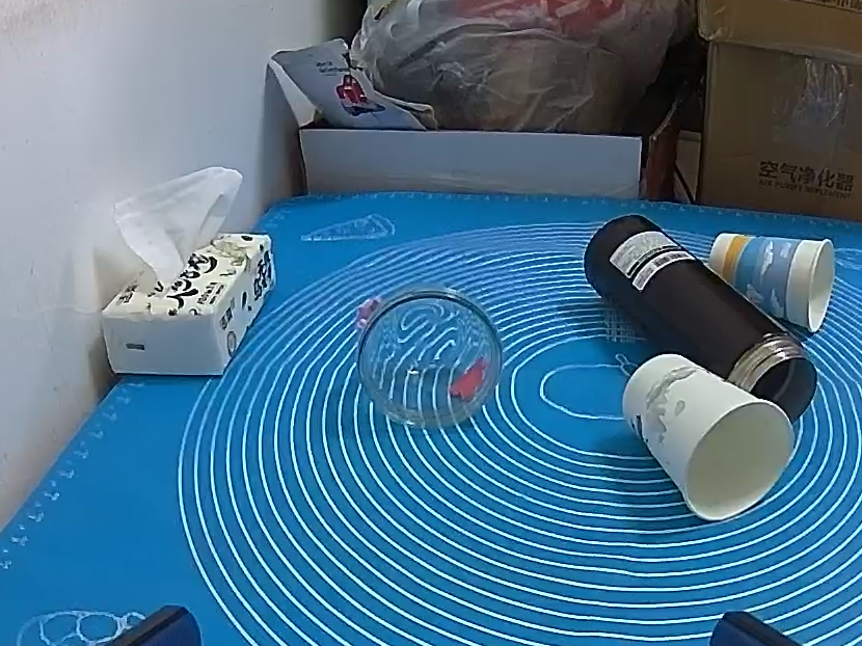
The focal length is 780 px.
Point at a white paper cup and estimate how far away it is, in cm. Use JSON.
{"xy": [719, 439], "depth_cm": 35.9}
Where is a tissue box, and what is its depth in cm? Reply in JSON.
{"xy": [183, 326], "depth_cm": 49.0}
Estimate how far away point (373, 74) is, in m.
0.784
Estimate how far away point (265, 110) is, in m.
0.740
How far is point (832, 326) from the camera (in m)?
0.542
